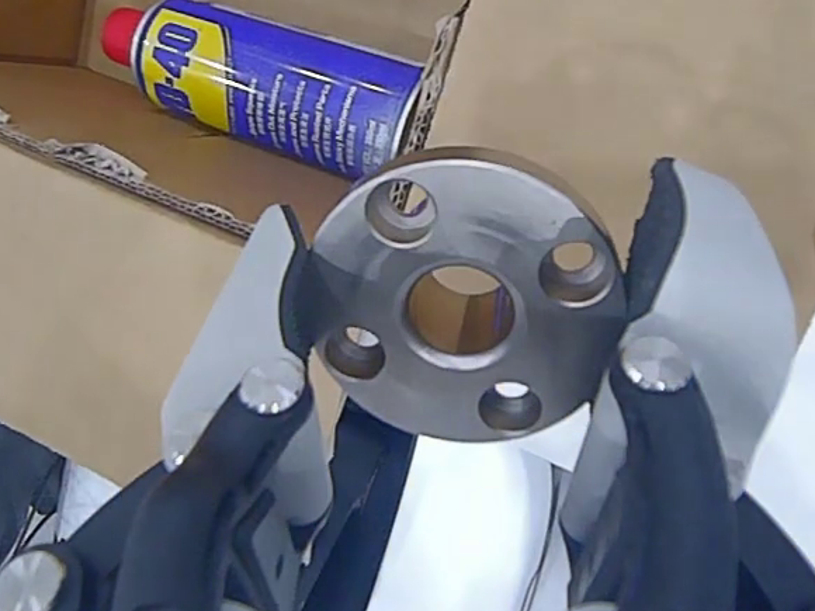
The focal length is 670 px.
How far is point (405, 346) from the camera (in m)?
0.116
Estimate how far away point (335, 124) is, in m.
0.314
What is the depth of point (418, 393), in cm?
11.8
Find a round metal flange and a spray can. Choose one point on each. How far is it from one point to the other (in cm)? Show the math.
Round metal flange: at (475, 305), depth: about 12.3 cm
Spray can: at (319, 100), depth: about 31.5 cm
Gap across the image: about 9.4 cm
Depth gap = 31.5 - 12.3 = 19.2 cm
Straight-line distance = sqrt(gap across the image^2 + depth gap^2) = sqrt(9.4^2 + 19.2^2) = 21.4 cm
